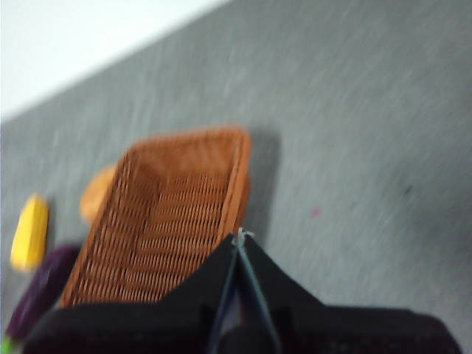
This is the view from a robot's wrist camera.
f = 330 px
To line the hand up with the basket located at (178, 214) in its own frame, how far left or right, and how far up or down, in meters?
The alignment correction needed for the basket located at (178, 214) in the end effector's frame is 0.076 m to the left and 0.115 m down.
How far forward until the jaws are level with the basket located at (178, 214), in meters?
The basket located at (178, 214) lies ahead of the gripper tips, along the gripper axis, by 0.241 m.
